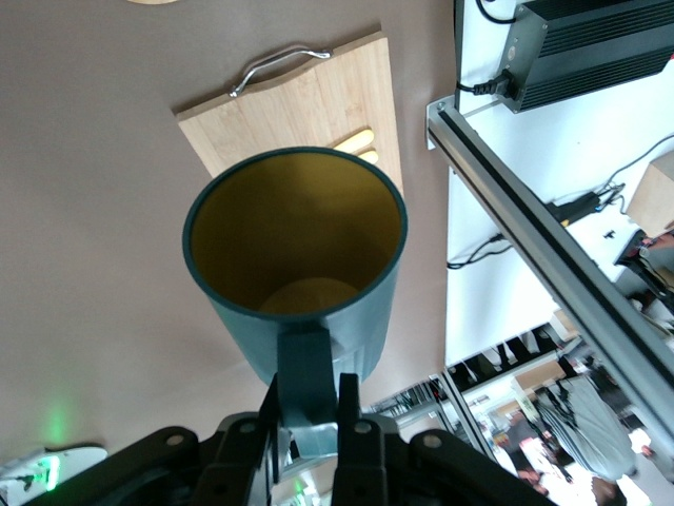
Q1. Can the camera see the cup right now?
A1. Yes.

